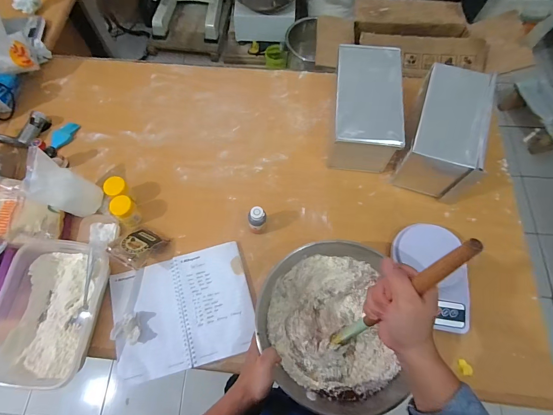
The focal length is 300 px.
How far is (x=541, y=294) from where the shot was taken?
1.392 meters

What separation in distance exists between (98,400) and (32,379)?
826 mm

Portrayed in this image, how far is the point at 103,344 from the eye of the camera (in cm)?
55.1

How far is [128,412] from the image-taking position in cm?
109.9

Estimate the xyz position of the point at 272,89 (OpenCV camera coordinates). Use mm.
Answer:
(-15, -302, 799)

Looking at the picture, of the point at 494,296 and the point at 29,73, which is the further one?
the point at 29,73

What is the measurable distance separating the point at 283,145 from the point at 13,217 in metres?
0.575

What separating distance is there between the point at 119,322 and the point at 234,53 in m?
1.700

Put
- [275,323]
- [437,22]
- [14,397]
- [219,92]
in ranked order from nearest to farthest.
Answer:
1. [275,323]
2. [219,92]
3. [437,22]
4. [14,397]

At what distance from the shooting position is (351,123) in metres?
0.609

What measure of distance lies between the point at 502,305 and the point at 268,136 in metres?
0.586

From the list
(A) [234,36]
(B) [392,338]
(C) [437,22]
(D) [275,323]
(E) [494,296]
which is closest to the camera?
(B) [392,338]

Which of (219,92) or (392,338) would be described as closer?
(392,338)

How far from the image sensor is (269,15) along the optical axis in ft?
5.522

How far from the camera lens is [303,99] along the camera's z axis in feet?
2.582

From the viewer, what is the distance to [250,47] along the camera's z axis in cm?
178.8

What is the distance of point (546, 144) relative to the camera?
1.649m

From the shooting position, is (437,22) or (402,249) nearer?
(402,249)

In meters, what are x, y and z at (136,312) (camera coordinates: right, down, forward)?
(-0.270, 0.203, 0.561)

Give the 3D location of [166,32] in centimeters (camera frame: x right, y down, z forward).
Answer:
(-66.2, -104.4, 182.8)

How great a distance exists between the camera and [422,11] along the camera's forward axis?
3.170 feet

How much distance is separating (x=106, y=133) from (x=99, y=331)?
1.540ft

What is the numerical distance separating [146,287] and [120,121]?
1.418ft
